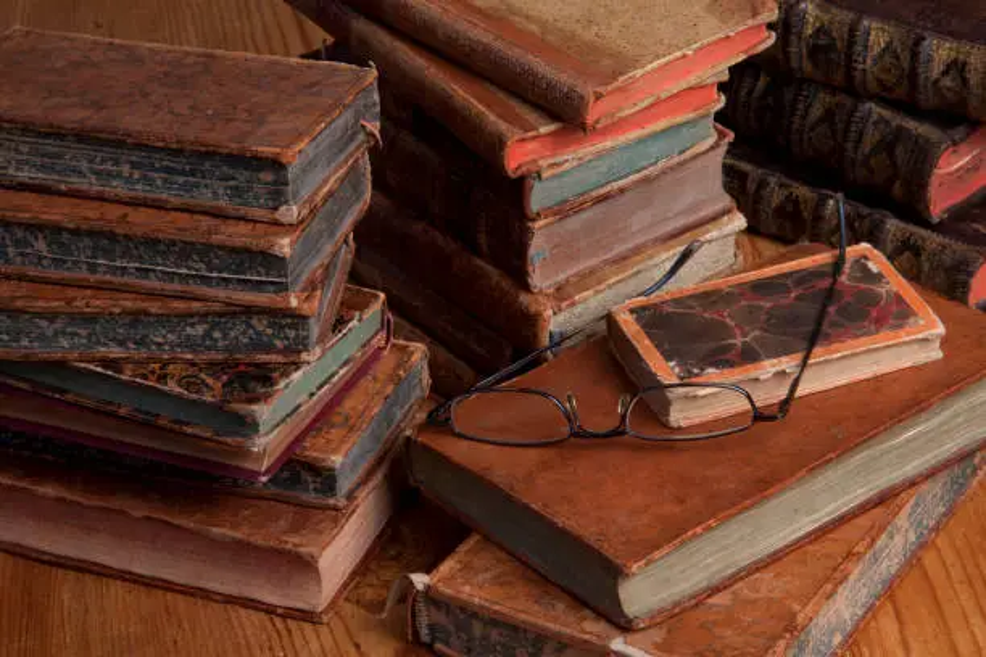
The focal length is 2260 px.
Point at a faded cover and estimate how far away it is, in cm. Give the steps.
Position in the image: (848, 136)
Edge pixels: (725, 90), (973, 177)
Apparent span = sqrt((973 - 725)**2 + (177 - 90)**2) = 263 px
Real span ~ 12.8 cm
Depth = focal length * real span / apparent span = 2260 * 12.8 / 263 = 110.0 cm
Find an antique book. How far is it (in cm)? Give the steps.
Position in the image: (500, 292)
Edge pixels: (358, 279), (732, 263)
Apparent span = sqrt((732 - 358)**2 + (279 - 263)**2) = 374 px
Real span ~ 17.0 cm
Depth = focal length * real span / apparent span = 2260 * 17.0 / 374 = 102.7 cm
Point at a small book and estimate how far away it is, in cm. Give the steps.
Position in the image: (772, 335)
Edge pixels: (617, 358), (930, 309)
Apparent span = sqrt((930 - 617)**2 + (358 - 309)**2) = 317 px
Real span ~ 13.1 cm
Depth = focal length * real span / apparent span = 2260 * 13.1 / 317 = 93.4 cm
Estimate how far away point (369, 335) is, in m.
0.95
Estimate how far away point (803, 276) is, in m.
0.97
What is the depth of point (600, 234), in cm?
100.5
